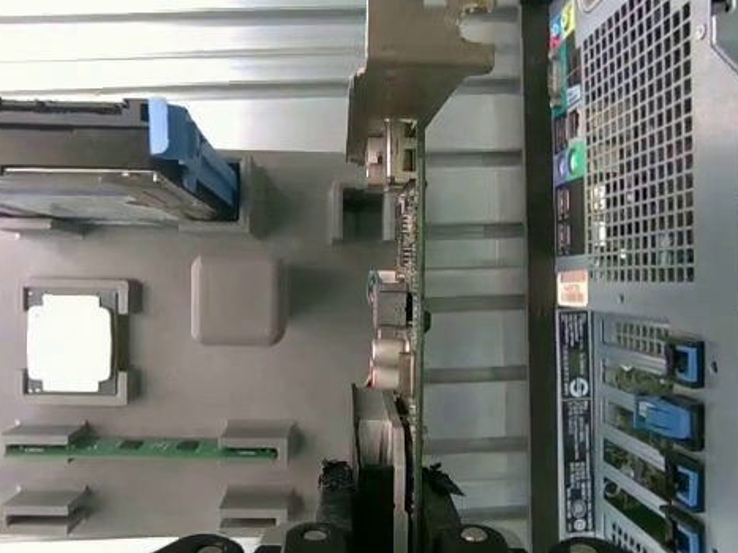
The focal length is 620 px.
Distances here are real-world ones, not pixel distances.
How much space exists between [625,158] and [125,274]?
251 mm

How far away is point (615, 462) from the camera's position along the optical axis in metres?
0.308

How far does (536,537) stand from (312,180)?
0.229 m

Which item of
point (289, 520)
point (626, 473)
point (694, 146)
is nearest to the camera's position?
point (694, 146)

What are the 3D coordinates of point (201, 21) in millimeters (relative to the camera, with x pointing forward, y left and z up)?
(342, 92, 140)

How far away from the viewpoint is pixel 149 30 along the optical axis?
34.0cm

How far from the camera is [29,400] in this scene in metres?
0.316

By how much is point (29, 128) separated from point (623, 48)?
0.727 feet

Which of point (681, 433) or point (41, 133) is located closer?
point (41, 133)

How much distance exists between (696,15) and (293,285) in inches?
8.57

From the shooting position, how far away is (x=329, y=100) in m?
0.345

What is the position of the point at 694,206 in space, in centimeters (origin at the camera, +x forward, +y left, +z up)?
(20.7, -10.7, 2.3)

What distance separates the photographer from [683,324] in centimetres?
21.4

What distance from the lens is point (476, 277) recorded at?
0.349 metres

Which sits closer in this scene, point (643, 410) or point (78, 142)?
point (78, 142)

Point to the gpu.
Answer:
[402,252]

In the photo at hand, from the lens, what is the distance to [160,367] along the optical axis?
0.331 metres

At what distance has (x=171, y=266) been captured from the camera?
0.332m
